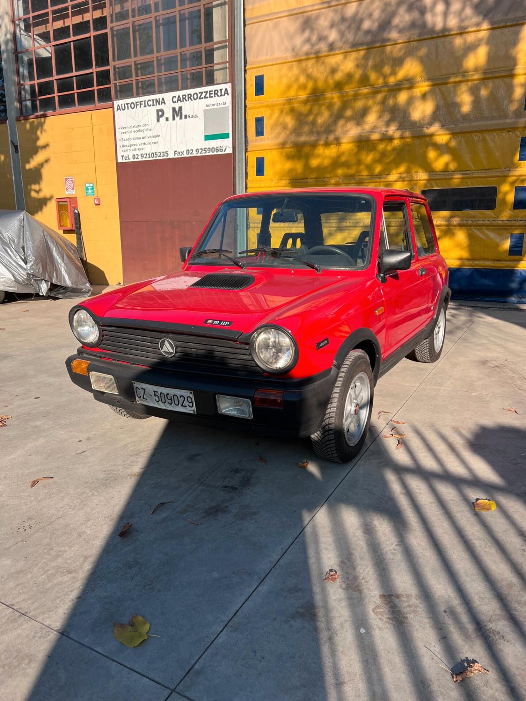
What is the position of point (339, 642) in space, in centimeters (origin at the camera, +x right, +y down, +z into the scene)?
(29, 112, 205)

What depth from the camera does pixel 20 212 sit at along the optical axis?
10.2m

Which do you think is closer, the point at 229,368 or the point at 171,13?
the point at 229,368

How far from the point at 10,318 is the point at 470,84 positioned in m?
8.52

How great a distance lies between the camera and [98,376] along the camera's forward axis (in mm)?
3451

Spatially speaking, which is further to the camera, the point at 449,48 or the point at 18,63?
the point at 18,63

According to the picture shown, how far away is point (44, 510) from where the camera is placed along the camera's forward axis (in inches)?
119

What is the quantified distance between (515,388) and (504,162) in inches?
214

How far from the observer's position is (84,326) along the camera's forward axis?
3.56 meters

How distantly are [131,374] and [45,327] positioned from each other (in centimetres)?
538

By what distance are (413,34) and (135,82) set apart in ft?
19.3

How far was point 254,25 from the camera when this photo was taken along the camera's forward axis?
10.3 meters

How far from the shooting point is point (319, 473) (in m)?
3.34

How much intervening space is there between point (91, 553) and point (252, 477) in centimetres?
107

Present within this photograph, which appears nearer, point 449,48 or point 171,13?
point 449,48

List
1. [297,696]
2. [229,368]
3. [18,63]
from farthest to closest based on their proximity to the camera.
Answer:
[18,63]
[229,368]
[297,696]

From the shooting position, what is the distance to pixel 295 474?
335 centimetres

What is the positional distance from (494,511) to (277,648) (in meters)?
1.53

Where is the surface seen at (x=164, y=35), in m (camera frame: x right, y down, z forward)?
(-2.03, -6.51, 11.01)

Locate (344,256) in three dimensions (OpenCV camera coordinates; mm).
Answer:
(583, -673, 3830)

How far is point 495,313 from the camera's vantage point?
8500 mm

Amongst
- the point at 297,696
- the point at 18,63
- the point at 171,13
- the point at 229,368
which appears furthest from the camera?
the point at 18,63

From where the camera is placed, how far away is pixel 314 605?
2.24 meters
